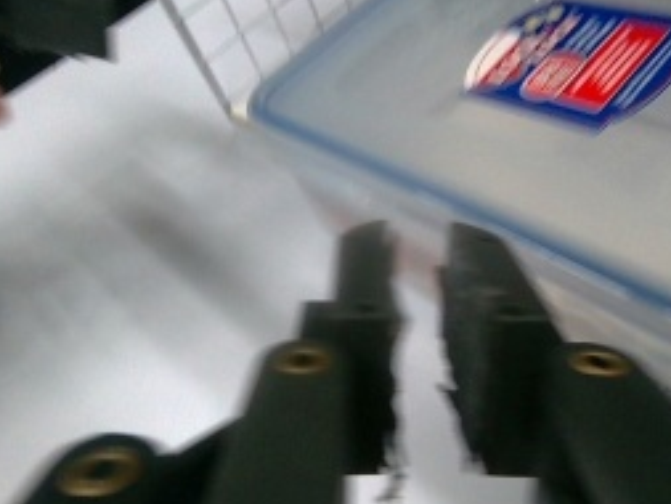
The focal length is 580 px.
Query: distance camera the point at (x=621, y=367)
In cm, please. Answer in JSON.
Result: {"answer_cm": 7.5}
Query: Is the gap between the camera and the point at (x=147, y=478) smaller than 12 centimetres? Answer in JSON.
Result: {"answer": true}
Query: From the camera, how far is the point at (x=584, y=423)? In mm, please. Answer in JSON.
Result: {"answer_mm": 66}
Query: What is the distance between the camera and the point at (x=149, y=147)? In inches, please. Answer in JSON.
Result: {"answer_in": 14.2}
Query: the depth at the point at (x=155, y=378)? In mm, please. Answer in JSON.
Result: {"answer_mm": 242}
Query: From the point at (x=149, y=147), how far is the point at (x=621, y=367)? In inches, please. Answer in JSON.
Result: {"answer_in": 13.1}
